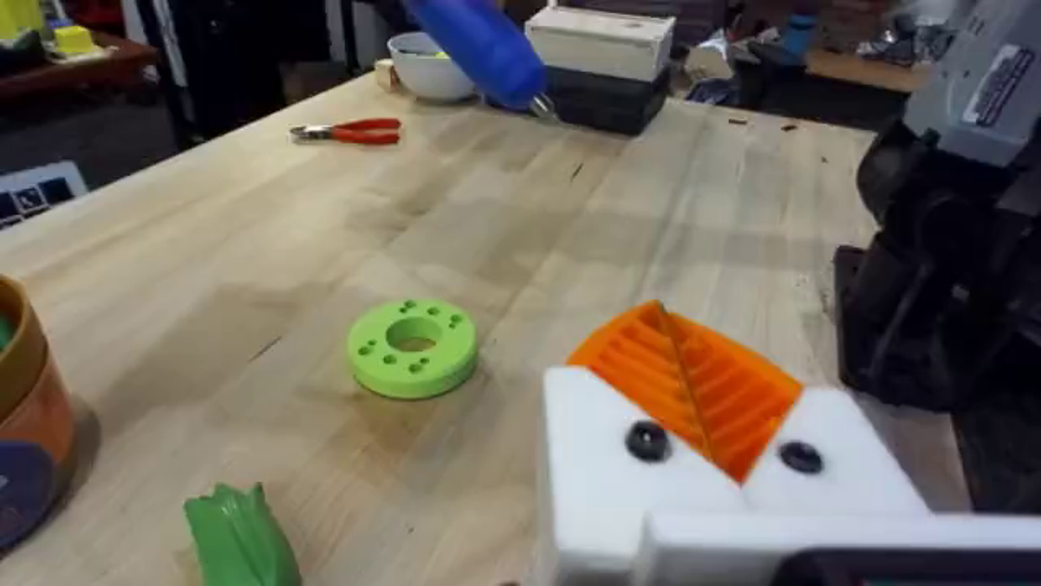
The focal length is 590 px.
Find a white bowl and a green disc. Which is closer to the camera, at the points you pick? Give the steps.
White bowl: pixel (435, 80), depth ≈ 81.7 cm
Green disc: pixel (413, 336), depth ≈ 42.6 cm
Compare the depths: 42.6 < 81.7
Answer: green disc
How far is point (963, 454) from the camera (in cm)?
36.9
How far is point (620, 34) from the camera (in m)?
0.769
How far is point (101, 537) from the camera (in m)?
0.301
